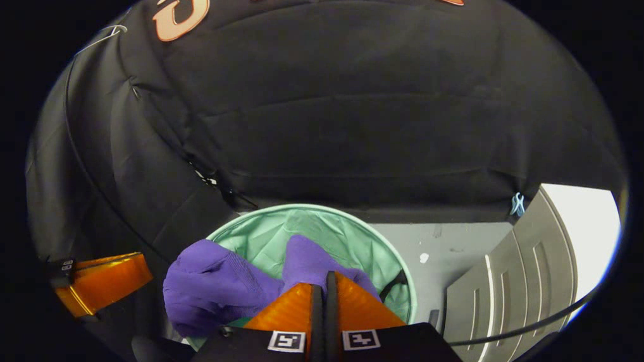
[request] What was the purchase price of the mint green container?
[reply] The purchase price cannot be determined from the photo.
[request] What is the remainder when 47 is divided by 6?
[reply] Five
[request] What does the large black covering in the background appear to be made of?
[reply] Woven fabric
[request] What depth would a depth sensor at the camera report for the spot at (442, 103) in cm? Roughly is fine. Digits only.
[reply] 53
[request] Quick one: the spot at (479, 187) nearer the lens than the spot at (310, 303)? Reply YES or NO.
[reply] NO
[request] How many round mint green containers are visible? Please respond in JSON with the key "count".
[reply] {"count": 1}
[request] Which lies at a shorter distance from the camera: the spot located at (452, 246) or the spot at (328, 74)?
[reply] spot at (328, 74)
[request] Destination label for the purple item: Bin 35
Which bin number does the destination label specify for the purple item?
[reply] The label specifies bin number 35.
